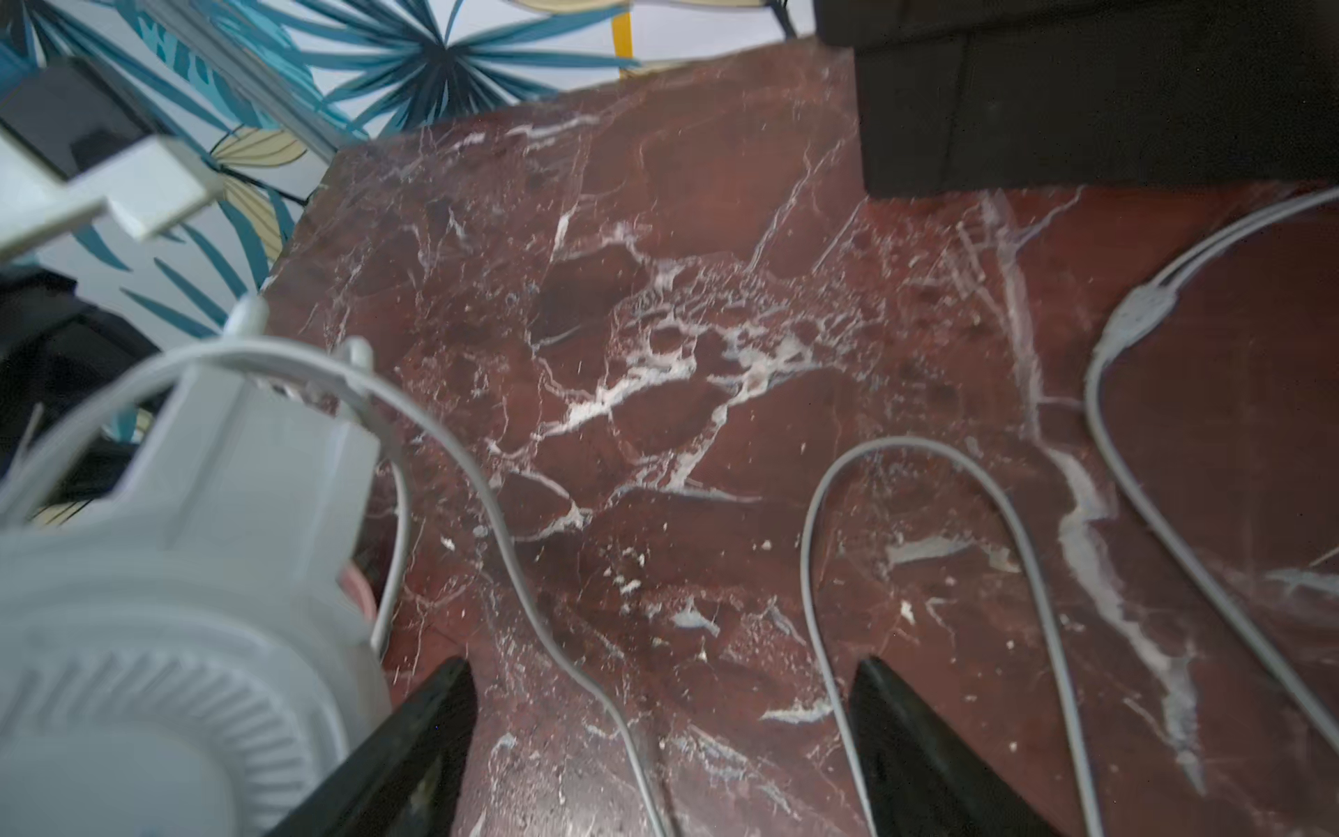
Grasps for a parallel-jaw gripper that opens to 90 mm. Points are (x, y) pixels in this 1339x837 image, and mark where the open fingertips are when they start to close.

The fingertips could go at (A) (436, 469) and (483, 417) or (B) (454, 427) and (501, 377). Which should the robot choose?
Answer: A

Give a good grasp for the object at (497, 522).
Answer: [[465, 409], [467, 501]]

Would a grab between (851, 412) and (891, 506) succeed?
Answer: Yes

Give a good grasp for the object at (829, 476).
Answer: [[863, 430], [884, 483]]

